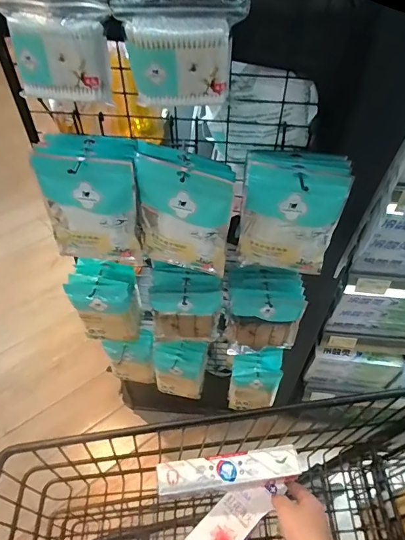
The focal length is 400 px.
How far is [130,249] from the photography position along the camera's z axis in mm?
606

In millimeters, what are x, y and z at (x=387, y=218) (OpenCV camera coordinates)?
(311, -86, 671)

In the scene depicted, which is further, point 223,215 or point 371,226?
point 371,226

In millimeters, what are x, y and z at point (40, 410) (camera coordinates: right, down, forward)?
(-551, 480, 1346)

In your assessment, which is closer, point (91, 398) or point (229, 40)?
point (229, 40)

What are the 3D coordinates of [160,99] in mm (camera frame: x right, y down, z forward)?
(-45, -184, 448)

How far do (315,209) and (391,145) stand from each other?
0.129 metres

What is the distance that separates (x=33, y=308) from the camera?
1604 mm

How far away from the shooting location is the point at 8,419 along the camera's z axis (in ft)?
4.348

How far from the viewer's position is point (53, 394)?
1.378 meters

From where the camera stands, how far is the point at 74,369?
1.423 metres

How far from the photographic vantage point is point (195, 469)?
0.489 metres

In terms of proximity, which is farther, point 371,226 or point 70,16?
point 371,226

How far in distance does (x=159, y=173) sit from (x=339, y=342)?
68.8 centimetres

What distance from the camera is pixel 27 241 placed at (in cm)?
196.4

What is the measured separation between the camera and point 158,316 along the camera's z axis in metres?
0.712

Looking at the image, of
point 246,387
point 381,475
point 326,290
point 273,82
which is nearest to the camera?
point 273,82

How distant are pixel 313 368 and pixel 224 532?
65.6cm

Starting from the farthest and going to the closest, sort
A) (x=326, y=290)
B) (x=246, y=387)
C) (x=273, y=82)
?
(x=246, y=387) → (x=326, y=290) → (x=273, y=82)

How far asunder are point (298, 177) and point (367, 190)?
0.144 meters

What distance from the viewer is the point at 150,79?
430mm

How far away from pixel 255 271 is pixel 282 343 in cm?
15.0

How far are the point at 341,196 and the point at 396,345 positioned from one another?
0.637 metres
